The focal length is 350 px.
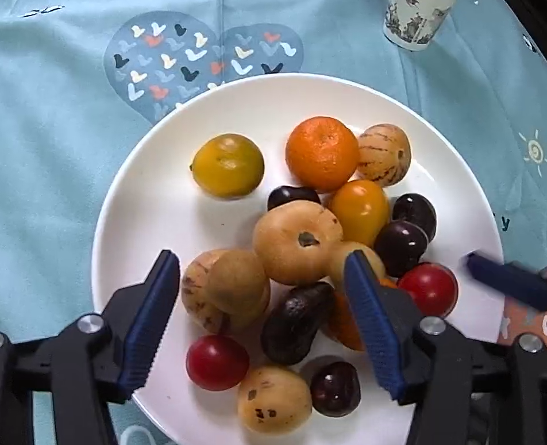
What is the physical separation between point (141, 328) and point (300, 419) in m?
0.114

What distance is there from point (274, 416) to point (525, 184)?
0.279 m

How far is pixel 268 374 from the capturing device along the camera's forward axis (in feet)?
0.531

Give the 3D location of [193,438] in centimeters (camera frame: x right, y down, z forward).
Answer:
(-3.8, 11.0, 15.0)

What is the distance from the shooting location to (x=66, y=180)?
0.686ft

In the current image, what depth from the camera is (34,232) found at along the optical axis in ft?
0.637

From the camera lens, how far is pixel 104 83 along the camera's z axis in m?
0.235

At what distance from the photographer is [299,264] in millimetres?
170

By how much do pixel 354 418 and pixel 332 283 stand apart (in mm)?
90

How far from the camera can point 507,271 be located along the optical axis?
0.144 meters

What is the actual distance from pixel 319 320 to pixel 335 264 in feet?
0.096

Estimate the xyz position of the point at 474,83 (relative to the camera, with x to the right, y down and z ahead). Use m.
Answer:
(0.206, -0.132, 0.295)

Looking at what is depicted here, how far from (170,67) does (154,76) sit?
1.6 centimetres

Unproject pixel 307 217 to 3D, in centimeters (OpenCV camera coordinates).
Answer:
(1.7, -0.3, 17.4)

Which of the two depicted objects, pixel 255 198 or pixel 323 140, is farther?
pixel 255 198

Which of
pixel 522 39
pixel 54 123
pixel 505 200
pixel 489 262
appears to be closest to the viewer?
pixel 489 262

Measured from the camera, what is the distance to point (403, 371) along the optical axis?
70 mm

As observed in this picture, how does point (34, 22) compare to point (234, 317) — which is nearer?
point (234, 317)

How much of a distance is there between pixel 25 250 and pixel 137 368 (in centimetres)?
17.2

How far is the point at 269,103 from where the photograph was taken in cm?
22.6

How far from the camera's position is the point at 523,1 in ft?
2.335

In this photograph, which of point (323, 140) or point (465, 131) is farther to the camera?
point (465, 131)

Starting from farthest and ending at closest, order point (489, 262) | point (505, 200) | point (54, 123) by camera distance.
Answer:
point (505, 200) > point (54, 123) > point (489, 262)
